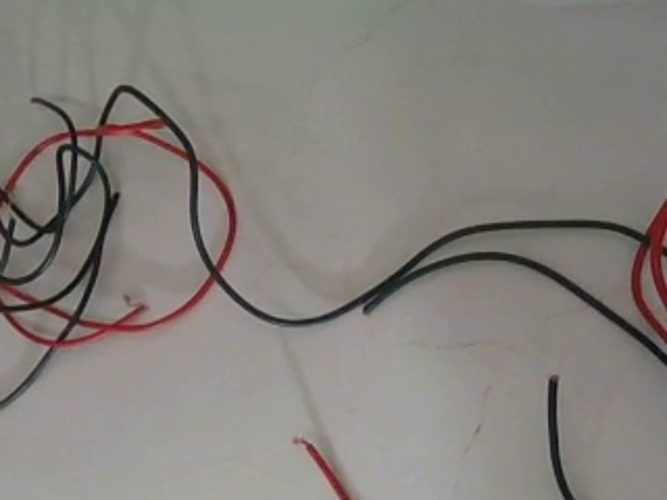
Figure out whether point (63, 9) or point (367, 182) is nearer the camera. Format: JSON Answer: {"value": "point (367, 182)"}
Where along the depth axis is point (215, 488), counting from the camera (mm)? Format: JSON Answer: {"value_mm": 338}
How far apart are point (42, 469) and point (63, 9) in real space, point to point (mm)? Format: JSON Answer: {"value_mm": 256}
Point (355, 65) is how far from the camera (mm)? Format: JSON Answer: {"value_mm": 392}
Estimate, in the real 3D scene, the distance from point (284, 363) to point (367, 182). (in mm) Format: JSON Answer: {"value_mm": 88}
